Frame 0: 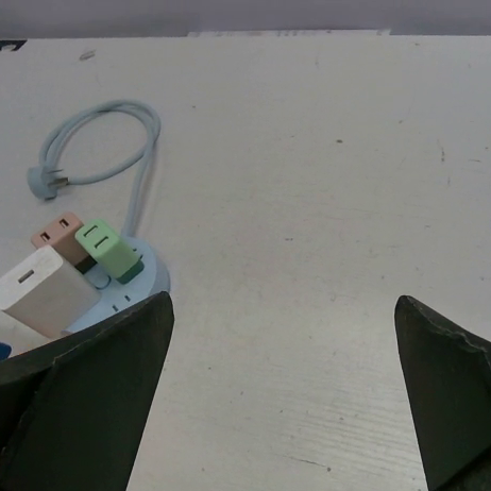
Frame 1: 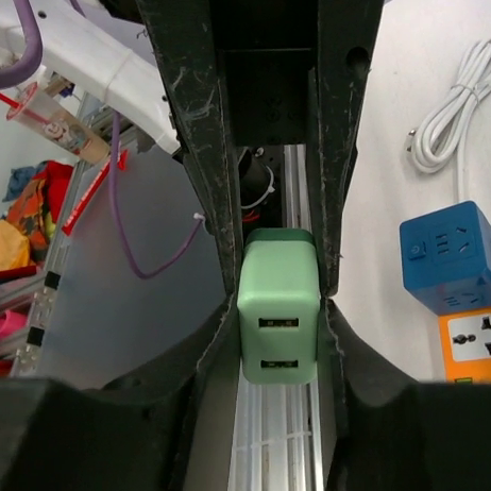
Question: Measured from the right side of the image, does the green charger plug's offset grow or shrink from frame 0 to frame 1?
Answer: shrink

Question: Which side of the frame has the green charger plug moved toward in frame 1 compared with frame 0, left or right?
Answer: right

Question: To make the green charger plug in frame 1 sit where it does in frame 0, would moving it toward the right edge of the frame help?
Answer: no

